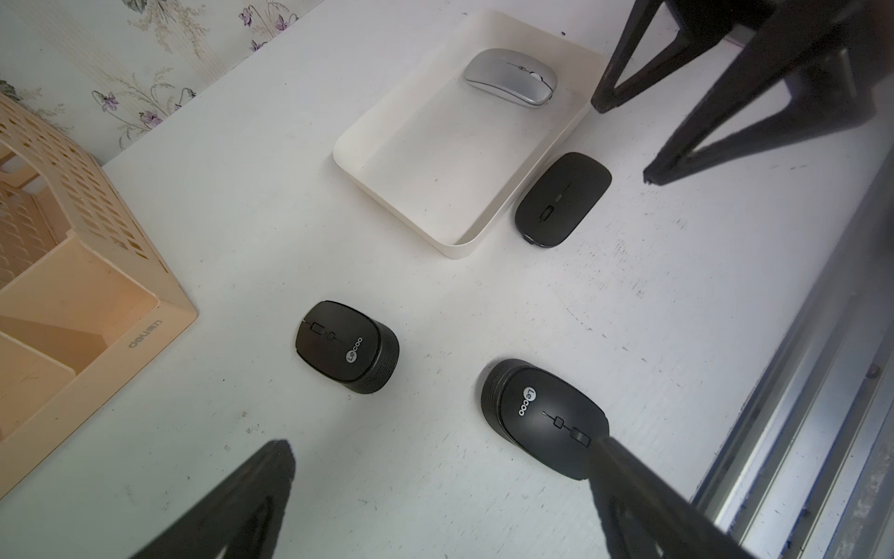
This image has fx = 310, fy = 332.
Q: For the fingertips, which is closer: the rounded black mouse near x=542, y=415 or the silver mouse near x=510, y=77?
A: The rounded black mouse.
